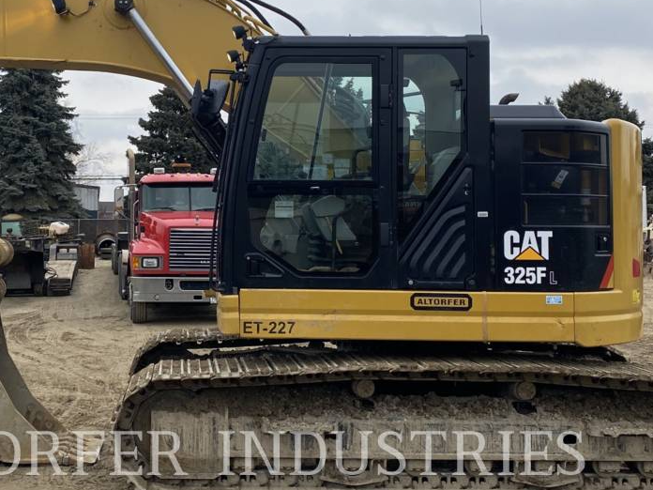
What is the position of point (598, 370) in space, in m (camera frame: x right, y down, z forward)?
(1.71, 0.79, 6.40)

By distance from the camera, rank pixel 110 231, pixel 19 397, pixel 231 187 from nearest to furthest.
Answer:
pixel 231 187, pixel 19 397, pixel 110 231

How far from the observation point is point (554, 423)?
650 centimetres

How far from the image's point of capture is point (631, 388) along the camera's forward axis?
21.3ft

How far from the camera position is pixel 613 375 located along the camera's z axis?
248 inches

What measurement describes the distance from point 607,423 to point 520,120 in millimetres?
2060

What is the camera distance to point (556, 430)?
6.51 meters

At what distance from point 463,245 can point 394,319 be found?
2.12 ft

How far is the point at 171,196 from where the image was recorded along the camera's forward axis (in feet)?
56.4

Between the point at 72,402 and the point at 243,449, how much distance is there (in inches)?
155

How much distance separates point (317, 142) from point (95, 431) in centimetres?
367

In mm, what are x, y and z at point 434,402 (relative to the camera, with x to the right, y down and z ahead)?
(696, 1030, 6452)

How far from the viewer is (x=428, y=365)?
614cm

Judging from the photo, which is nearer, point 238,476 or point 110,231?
point 238,476

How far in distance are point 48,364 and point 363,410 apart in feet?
22.7

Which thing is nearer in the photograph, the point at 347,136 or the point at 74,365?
the point at 347,136

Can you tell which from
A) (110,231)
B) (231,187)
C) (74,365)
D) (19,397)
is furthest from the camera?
(110,231)

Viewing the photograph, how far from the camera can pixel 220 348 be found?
726 centimetres

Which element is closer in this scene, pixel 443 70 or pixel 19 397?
pixel 443 70

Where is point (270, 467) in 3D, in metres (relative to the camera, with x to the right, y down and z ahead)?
(-0.38, 1.45, 6.30)

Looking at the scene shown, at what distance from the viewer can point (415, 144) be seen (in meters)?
6.13

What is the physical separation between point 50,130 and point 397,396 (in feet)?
118

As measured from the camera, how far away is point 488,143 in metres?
6.21
